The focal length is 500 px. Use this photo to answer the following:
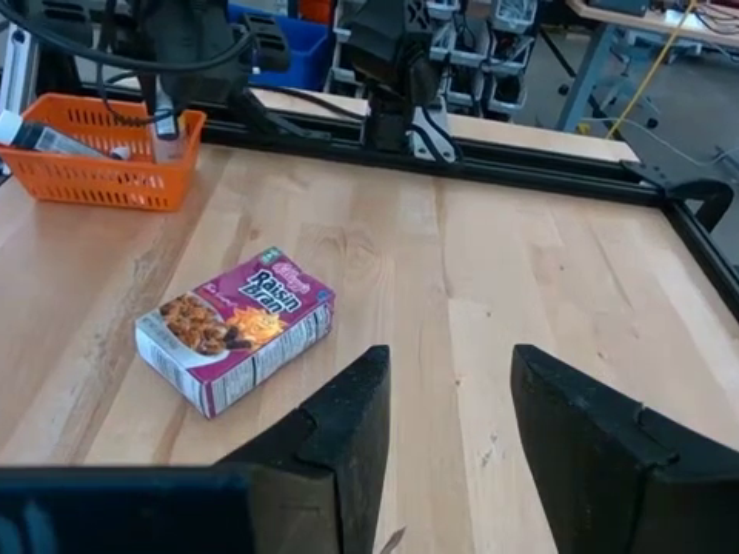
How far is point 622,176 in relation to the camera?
0.635 metres

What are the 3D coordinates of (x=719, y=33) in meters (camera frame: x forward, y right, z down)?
(1.867, 1.384, -0.965)

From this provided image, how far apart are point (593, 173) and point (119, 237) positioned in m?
0.555

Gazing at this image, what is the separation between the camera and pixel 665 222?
593mm

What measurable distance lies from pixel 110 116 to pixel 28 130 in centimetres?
9.0

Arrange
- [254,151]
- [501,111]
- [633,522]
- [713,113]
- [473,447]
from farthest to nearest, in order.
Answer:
[713,113] → [501,111] → [254,151] → [473,447] → [633,522]

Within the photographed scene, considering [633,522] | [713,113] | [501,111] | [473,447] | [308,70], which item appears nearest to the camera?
[633,522]

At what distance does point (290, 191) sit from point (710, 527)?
20.44 inches

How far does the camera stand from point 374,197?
1.798 feet

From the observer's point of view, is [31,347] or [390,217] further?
[390,217]

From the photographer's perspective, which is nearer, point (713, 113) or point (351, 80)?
point (351, 80)

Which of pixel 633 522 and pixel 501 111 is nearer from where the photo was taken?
pixel 633 522

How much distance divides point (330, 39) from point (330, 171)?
5.858ft

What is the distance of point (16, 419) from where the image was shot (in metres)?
0.317

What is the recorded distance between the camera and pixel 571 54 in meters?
3.418

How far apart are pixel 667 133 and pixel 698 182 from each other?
278.9 centimetres

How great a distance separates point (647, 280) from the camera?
50.1 cm

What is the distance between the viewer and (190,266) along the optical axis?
0.433 metres

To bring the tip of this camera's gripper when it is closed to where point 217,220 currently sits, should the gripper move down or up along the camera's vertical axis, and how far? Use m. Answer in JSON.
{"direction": "up", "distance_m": 0.073}

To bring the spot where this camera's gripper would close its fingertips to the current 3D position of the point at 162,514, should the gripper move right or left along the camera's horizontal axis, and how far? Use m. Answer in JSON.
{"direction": "left", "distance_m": 0.033}

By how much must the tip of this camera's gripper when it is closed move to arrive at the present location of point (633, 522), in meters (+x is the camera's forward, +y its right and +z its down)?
(-0.050, 0.014, 0.011)

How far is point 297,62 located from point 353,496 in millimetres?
2057

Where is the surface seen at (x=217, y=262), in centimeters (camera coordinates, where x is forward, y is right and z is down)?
(44.2, -13.1, -1.3)

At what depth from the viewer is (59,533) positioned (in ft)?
0.123

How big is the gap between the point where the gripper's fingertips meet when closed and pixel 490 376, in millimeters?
292

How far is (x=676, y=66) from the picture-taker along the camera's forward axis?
3944 mm

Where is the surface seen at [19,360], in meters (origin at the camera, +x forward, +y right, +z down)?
(0.347, -0.234, 0.056)
